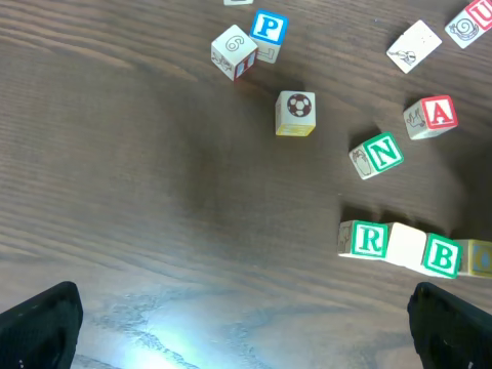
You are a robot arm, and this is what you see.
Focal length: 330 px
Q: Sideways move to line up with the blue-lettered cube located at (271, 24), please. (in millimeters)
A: Right: 26 millimeters
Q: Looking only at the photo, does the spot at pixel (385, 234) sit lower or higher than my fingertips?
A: Higher
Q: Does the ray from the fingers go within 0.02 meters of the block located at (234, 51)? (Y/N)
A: N
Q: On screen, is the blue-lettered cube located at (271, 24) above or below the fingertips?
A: Above
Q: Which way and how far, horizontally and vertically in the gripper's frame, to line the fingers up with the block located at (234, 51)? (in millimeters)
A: Left: 7 millimeters, up: 49 millimeters
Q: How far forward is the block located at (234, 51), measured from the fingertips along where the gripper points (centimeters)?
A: 23.9 centimeters
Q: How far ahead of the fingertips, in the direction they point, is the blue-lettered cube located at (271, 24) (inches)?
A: 10.2 inches
